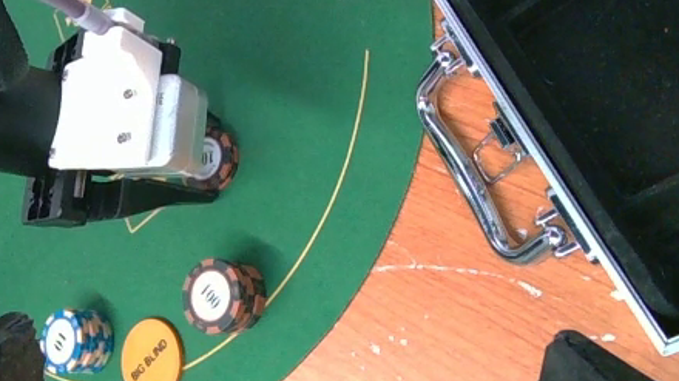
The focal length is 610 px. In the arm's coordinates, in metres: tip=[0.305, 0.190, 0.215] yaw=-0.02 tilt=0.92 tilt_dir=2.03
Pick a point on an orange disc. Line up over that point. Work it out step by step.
Orange disc: at (152, 349)
Where the gripper would land: (543, 335)
Error right in the picture ≈ -0.226 m
Error up in the picture ≈ -0.008 m
Picture right, in the arm's axes = (cos(yaw), sin(yaw)) = (cos(-0.02), sin(-0.02)) = (1.000, -0.020)
Picture up, in the arm's axes = (-sin(yaw), cos(yaw)) = (0.020, 1.000)
Move = error right * picture right + error up * picture up = -0.226 * (1.000, -0.020) + (-0.008) * (0.020, 1.000) = (-0.226, -0.003) m
New position = tip + move = (0.305, 0.190) + (-0.226, -0.003) = (0.079, 0.187) m
Distance to move = sqrt((-0.226)^2 + (-0.003)^2) = 0.226 m
Lined up before moving (within 0.02 m)? 0.226 >= 0.02, so no
